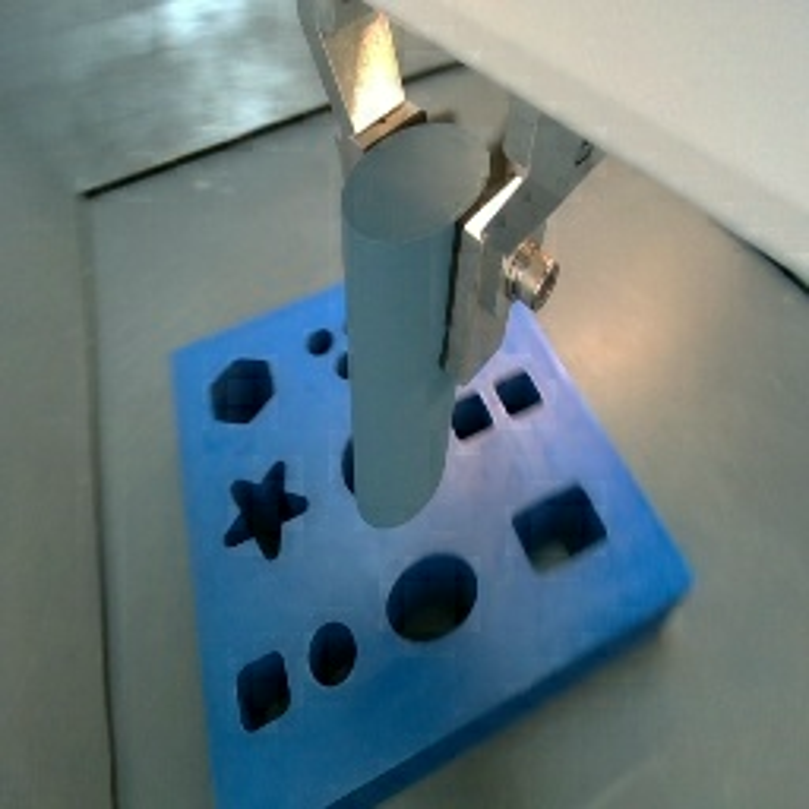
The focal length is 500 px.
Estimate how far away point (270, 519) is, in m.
0.29
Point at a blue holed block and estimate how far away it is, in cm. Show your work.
Pixel: (342, 658)
Edges: (194, 562), (656, 516)
Apparent span = √((656 - 194)² + (562 - 516)²) = 464 px
Actual span ≈ 23.8 cm
Distance = focal length × actual span / apparent span = 500 × 23.8 / 464 = 25.6 cm
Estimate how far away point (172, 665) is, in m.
0.28
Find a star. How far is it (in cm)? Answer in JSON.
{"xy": [267, 507], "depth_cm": 28.6}
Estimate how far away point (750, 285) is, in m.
0.40
